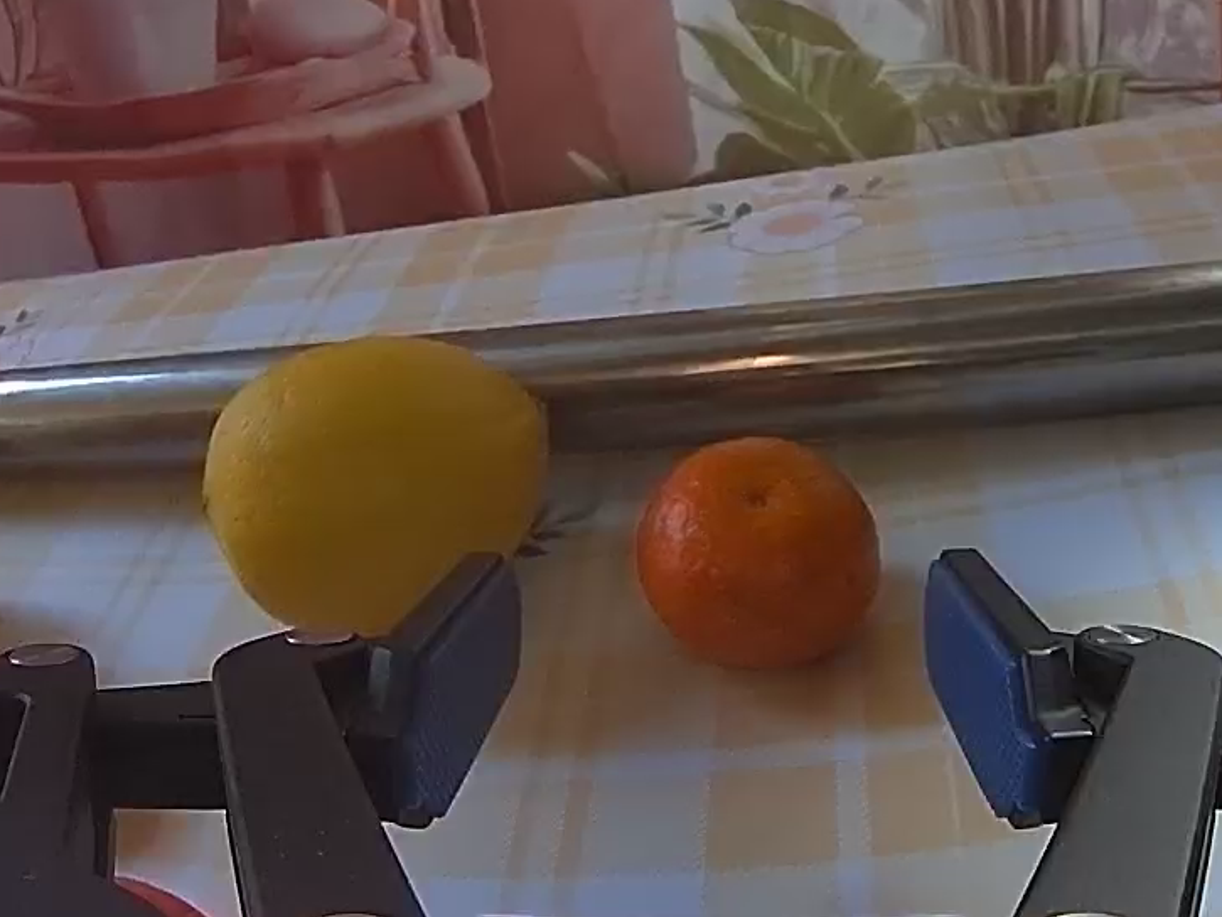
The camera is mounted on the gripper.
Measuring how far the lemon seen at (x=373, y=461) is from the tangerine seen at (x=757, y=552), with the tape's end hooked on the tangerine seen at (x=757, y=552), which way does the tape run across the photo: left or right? left
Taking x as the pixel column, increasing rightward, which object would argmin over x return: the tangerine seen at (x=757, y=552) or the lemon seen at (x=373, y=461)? the lemon
